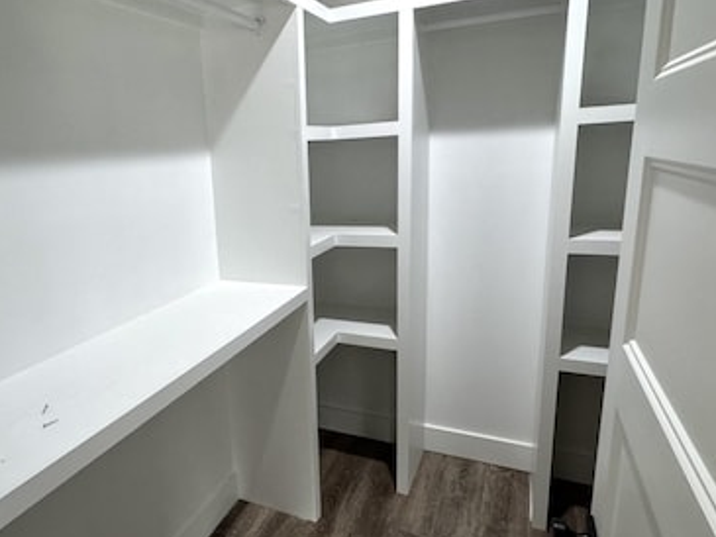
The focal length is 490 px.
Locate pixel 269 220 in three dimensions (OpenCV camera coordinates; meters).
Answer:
(-0.30, -0.16, 1.57)

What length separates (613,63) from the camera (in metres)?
1.83

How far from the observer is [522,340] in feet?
7.03

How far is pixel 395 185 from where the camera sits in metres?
2.08

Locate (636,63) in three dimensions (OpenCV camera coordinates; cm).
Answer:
(88, -68, 181)

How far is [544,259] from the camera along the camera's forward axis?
2.04 meters

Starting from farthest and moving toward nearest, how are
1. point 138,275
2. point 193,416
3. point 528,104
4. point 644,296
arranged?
point 528,104 → point 193,416 → point 138,275 → point 644,296

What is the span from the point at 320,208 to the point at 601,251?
1.05 metres

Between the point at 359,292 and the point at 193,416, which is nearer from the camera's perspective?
the point at 193,416

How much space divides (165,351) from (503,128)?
4.93 ft

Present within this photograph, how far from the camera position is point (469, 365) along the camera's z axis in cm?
223

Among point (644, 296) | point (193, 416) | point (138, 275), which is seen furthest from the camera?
point (193, 416)

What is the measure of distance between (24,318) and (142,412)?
0.36m

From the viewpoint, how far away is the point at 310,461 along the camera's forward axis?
1.78m

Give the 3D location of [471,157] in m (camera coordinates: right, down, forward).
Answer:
(0.41, -0.43, 2.02)

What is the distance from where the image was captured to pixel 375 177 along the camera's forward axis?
2.10 m

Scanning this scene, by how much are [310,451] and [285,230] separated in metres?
0.82

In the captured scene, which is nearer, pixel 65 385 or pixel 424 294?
pixel 65 385

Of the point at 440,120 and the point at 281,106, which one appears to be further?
the point at 440,120

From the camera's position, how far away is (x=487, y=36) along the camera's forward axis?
1906mm

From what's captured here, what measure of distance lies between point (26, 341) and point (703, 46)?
3.93 ft

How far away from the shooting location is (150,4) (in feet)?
4.02

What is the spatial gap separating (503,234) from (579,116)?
550 millimetres
